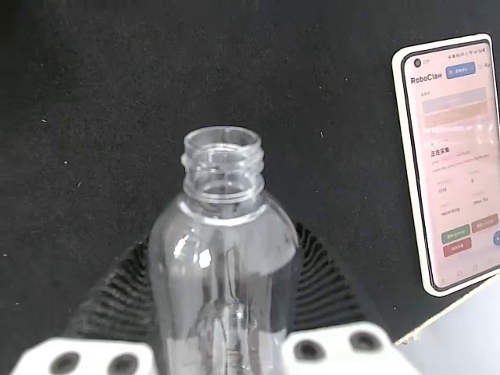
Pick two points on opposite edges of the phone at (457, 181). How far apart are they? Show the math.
Real span ≈ 16.5 cm
Edges: (440, 40), (470, 284)
Span in pixels = √((470 - 440)² + (284 - 40)²) = 246 px
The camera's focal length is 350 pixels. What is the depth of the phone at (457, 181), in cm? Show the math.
Depth = focal length × real span / span in pixels = 350 × 16.5 / 246 = 23.5 cm
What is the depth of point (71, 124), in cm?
17.3
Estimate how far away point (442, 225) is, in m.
0.236
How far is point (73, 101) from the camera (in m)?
0.173
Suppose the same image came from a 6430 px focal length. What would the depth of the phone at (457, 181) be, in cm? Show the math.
Depth = focal length × real span / span in pixels = 6430 × 16.5 / 246 = 431.3 cm
